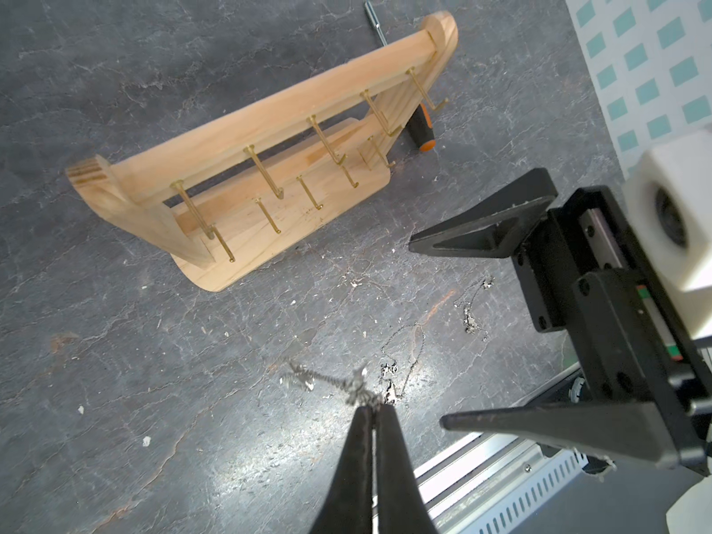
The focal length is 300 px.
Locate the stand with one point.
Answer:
[239,185]

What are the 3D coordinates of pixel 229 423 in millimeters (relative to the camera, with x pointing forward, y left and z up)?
(305, 123, -143)

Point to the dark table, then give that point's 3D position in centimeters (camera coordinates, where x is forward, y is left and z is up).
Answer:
[128, 370], at (28.8, 20.7, -8.8)

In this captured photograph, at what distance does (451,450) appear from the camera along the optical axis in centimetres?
36.4

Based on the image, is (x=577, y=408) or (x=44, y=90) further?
(x=44, y=90)

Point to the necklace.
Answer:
[357,388]

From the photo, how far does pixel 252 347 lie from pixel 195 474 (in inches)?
4.56

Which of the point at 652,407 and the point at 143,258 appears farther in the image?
the point at 143,258

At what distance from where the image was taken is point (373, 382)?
34.6cm

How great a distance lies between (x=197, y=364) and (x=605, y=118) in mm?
780

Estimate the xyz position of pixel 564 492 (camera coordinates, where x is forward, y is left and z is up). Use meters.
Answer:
(0.400, -0.288, -0.290)

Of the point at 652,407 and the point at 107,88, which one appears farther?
the point at 107,88

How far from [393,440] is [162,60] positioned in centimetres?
40.5

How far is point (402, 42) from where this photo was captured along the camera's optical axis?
0.619 ft

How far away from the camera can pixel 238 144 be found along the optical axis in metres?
0.16

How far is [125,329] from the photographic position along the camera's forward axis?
291 millimetres

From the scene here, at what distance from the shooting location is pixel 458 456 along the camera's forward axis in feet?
1.20

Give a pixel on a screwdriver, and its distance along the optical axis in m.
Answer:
(422, 134), 0.368 m

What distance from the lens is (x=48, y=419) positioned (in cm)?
27.1

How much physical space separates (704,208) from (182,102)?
1.315 feet

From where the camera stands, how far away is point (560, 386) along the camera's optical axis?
1.369ft
